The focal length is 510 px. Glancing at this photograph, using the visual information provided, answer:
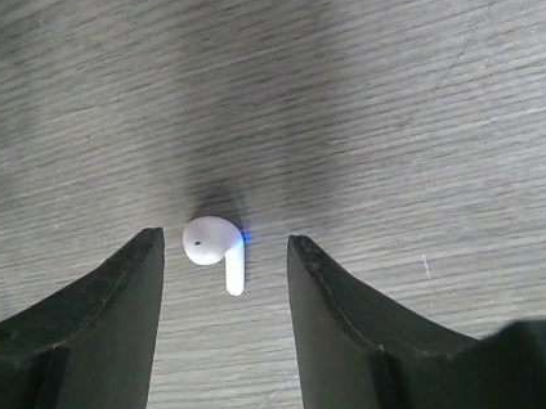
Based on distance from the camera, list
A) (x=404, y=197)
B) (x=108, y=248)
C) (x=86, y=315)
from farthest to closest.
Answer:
(x=108, y=248) > (x=404, y=197) > (x=86, y=315)

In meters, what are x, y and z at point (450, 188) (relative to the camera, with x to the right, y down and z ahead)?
(0.050, -0.005, 0.148)

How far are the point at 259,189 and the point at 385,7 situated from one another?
0.205ft

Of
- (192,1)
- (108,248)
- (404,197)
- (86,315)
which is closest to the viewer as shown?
(86,315)

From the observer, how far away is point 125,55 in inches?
5.50

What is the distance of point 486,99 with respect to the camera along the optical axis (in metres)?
0.135

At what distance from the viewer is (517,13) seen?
4.91 inches

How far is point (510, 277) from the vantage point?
160mm

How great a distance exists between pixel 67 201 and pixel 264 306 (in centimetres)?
7.7

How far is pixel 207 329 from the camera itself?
7.28 inches

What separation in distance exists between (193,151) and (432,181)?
0.070 m

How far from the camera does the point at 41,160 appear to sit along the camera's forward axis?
159mm

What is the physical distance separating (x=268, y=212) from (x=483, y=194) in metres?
0.062

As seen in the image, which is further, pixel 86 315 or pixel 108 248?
pixel 108 248

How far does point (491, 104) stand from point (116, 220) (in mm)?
119

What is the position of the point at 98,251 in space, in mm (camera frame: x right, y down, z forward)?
(-62, 17, 174)

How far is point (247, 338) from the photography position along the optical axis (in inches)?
7.27

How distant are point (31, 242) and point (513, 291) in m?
0.162

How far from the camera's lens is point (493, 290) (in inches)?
6.40

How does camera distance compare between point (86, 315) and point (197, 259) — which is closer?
point (86, 315)

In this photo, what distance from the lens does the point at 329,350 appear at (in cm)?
8.7

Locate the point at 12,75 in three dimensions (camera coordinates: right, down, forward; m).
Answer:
(-0.080, -0.040, 0.146)
